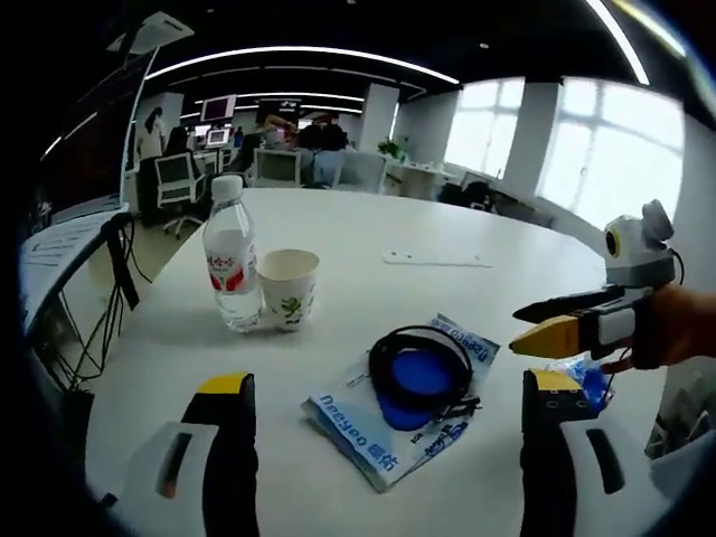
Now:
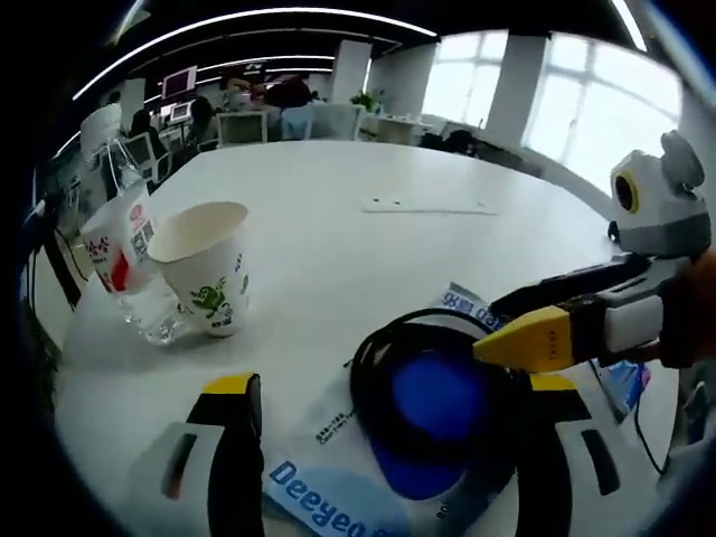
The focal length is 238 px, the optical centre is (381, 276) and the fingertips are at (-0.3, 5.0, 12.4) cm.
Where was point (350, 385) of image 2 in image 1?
[369, 361]
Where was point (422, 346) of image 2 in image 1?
[413, 344]
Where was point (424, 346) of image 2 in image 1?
[414, 344]
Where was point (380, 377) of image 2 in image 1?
[386, 360]
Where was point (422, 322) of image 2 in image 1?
[412, 334]
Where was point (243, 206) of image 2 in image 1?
[315, 255]
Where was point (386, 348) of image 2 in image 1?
[388, 346]
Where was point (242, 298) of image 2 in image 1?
[308, 308]
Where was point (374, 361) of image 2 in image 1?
[381, 351]
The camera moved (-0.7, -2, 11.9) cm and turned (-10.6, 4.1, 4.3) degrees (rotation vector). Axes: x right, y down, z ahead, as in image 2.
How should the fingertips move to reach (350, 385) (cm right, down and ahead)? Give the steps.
In image 1: (369, 361)
Lens distortion: small
Without the rotation = (369, 361) rotated by (10.6, -4.1, -4.3) degrees = (357, 315)
Parallax in y = 315 - 385 = -70 px
Pixels from centre = 315 - 276 = 39 px
Depth = (focal length * move down - pixels from centre * move ahead) / parallax = (238 * (-2) - 39 * 11.9) / (-70) = (-476 - 464.1) / (-70) = -940.1 / (-70) = 13.4 cm
Right of the camera ≈ -1.9 cm
Down from the camera ≈ 6.7 cm
From the fingertips = (right, down, depth) - fingertips = (-1.9, 6.7, 13.4) - (-0.3, 5.0, 12.4) = (-1.6, 1.7, 1.0) cm
Would closing now pinch that exact spot? maybe
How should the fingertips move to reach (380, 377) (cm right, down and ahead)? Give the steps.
In image 1: (386, 360)
Lens distortion: small
Without the rotation = (386, 360) rotated by (10.6, -4.1, -4.3) degrees = (373, 313)
Parallax in y = 313 - 377 = -64 px
Pixels from centre = 313 - 276 = 37 px
Depth = (focal length * move down - pixels from centre * move ahead) / parallax = (238 * (-2) - 37 * 11.9) / (-64) = (-476 - 440.3) / (-64) = -916.3 / (-64) = 14.3 cm
Right of the camera ≈ 0.0 cm
Down from the camera ≈ 6.5 cm
From the fingertips = (right, down, depth) - fingertips = (0.0, 6.5, 14.3) - (-0.3, 5.0, 12.4) = (0.3, 1.5, 1.9) cm
Would closing now pinch that exact spot? no
